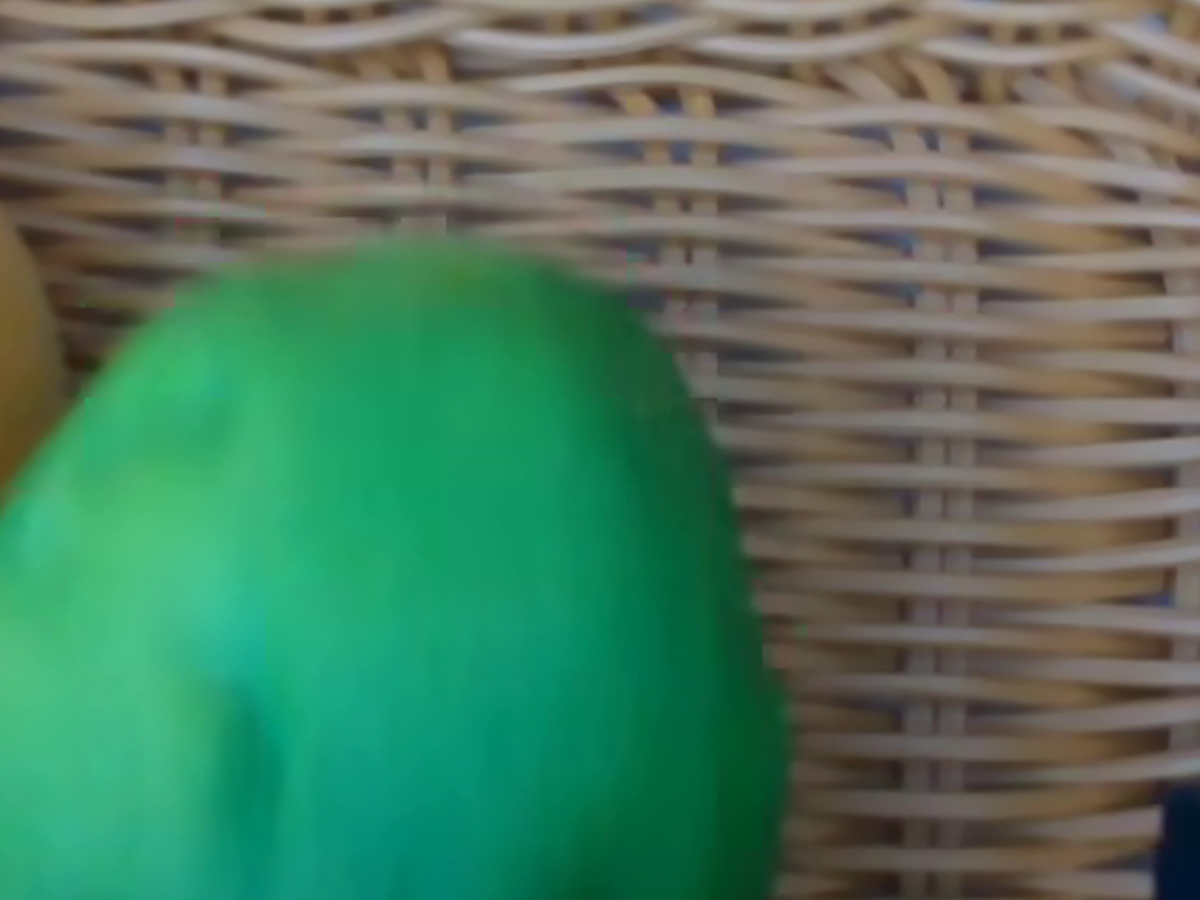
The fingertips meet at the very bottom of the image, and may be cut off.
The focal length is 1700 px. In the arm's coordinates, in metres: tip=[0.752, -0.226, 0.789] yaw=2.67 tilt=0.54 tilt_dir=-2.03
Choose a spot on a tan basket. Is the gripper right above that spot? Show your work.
Tan basket: pixel (933, 77)
Where the gripper would land: (509, 891)
Offset right in the picture: about 0.045 m
Offset up in the picture: about 0.075 m
Picture right, in the arm's axes = (cos(yaw), sin(yaw)) = (cos(2.67), sin(2.67)) = (-0.891, 0.454)
Picture up, in the arm's axes = (-sin(yaw), cos(yaw)) = (-0.454, -0.891)
Move = offset right * picture right + offset up * picture up = 0.045 * (-0.891, 0.454) + 0.075 * (-0.454, -0.891) = (-0.074, -0.046) m
Goal = tip + move = (0.752, -0.226) + (-0.074, -0.046) = (0.678, -0.272) m
Length of the move = sqrt((-0.074)^2 + (-0.046)^2) = 0.087 m
Lined up (within 0.02 m)? 0.087 >= 0.02, so no
